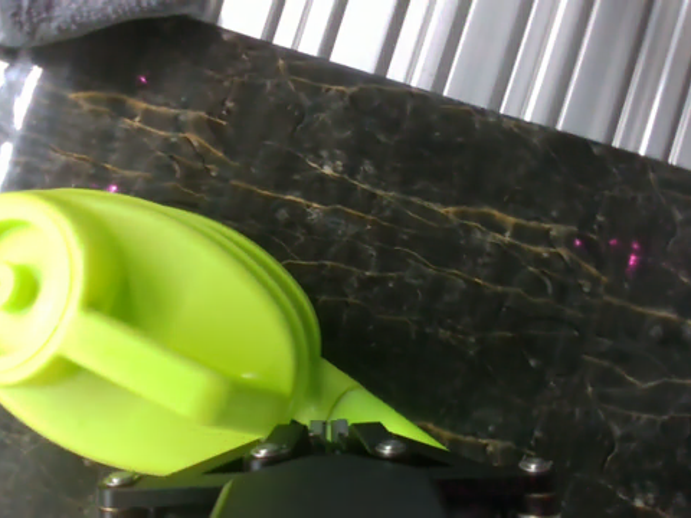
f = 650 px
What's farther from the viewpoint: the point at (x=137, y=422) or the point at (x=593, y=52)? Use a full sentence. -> Comparing the point at (x=137, y=422) with the point at (x=593, y=52), the object at greater depth is the point at (x=593, y=52).
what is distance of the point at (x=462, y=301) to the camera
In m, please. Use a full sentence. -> The depth of the point at (x=462, y=301) is 0.429 m.
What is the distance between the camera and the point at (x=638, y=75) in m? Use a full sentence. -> The point at (x=638, y=75) has a depth from the camera of 0.440 m.
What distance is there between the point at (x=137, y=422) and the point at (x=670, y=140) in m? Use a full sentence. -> The estimated distance from the point at (x=670, y=140) to the point at (x=137, y=422) is 0.375 m.
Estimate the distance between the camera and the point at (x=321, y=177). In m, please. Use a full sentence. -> From the look of it, the point at (x=321, y=177) is 0.433 m from the camera.
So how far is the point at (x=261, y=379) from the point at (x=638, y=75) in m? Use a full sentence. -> The distance from the point at (x=261, y=379) to the point at (x=638, y=75) is 0.332 m.
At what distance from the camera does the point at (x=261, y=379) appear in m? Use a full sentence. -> Relative to the camera, the point at (x=261, y=379) sits at a depth of 0.283 m.
